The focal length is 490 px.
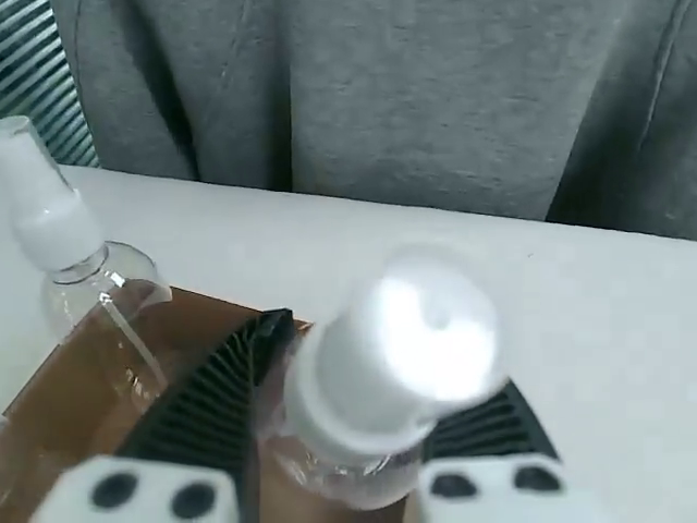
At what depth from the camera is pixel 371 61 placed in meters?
0.333

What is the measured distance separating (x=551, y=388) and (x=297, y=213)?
0.211 m

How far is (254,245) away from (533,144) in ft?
0.692

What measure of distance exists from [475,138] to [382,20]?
0.342 feet

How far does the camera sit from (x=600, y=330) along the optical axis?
0.955ft

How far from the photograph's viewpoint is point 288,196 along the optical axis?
386 mm

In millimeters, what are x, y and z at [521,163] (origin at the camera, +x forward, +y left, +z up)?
(364, -121, 72)

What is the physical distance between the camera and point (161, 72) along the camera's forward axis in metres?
0.422

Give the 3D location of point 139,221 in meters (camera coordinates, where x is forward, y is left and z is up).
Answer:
(0.368, 0.162, 0.030)

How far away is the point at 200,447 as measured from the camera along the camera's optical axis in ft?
0.281

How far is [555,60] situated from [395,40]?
0.102 meters

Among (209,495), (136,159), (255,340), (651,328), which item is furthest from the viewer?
(136,159)

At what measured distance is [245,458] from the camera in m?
0.087

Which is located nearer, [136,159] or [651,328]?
[651,328]

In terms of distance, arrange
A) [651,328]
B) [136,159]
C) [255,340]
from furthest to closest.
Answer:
[136,159]
[651,328]
[255,340]

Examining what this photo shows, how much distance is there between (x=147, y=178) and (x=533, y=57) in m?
0.307

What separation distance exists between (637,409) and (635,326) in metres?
0.056

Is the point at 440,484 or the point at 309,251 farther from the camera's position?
the point at 309,251

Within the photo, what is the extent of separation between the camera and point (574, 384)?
10.52 inches

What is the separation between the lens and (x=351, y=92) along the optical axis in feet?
1.156

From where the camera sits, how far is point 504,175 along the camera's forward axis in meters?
0.372

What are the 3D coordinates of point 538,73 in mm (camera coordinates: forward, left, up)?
(319, -117, 122)

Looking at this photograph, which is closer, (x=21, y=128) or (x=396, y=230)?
(x=21, y=128)
